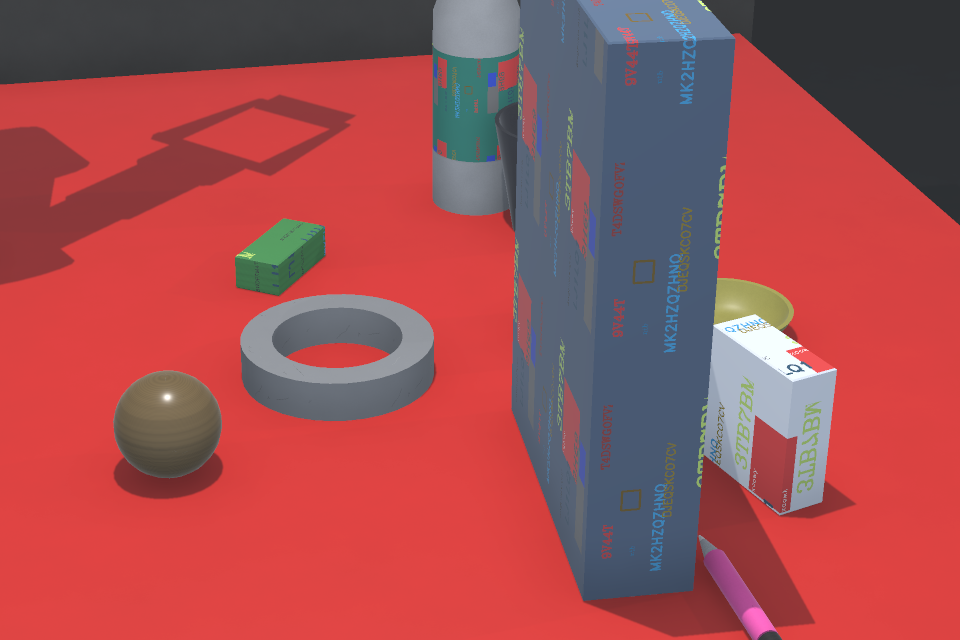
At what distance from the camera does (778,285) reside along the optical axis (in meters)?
1.220

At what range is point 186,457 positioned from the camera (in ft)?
3.204

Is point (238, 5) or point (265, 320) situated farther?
point (238, 5)

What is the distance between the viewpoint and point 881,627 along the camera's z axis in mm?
891

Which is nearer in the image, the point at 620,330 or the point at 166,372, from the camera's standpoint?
the point at 620,330

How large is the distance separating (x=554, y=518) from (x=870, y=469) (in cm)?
18.3

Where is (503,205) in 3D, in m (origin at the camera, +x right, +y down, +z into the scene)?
(0.016, -0.080, 1.319)

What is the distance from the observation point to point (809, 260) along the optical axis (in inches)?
49.39

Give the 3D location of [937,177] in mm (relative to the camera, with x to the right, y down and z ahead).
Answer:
(797, -248, 3280)

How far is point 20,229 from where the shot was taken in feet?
4.211

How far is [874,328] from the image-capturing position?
45.95 inches

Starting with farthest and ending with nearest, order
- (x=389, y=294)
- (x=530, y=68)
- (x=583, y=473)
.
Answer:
(x=389, y=294) > (x=530, y=68) > (x=583, y=473)

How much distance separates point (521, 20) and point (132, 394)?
279 mm

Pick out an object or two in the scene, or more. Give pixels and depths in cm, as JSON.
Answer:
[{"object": "box", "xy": [619, 276], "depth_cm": 82.9}]

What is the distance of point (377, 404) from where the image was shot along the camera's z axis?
1.060m

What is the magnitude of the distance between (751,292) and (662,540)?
0.313 metres

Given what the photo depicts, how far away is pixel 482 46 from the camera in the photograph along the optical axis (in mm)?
1258

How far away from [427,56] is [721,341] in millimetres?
688
